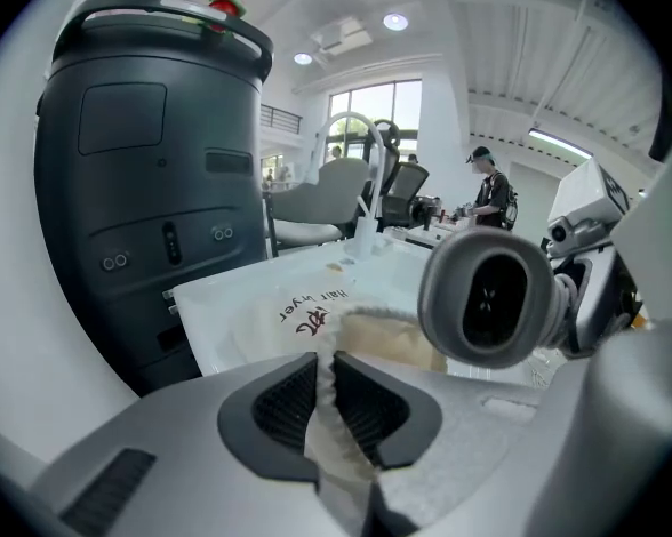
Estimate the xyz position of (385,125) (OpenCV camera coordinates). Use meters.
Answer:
(0.360, -0.991, 0.969)

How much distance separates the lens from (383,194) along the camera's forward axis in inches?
57.31

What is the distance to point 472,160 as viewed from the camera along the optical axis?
289.8 cm

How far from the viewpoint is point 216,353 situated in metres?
0.152

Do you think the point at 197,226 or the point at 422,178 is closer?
the point at 197,226

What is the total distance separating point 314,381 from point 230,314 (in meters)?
0.169

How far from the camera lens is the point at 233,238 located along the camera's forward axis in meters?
0.379

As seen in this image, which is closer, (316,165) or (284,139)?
(316,165)

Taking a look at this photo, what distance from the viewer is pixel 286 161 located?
18.272 feet

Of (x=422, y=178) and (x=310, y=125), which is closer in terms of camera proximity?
(x=422, y=178)

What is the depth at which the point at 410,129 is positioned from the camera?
12.386 ft

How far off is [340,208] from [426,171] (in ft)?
4.269

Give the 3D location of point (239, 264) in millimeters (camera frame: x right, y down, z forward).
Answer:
(-253, -10, 413)

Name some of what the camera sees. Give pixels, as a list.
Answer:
- dark cylindrical bin (145, 198)

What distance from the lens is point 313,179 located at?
1.002 ft

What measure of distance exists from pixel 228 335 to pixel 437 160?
4951mm

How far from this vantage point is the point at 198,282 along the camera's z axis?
232mm

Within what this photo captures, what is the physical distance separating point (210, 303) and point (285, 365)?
0.195 m
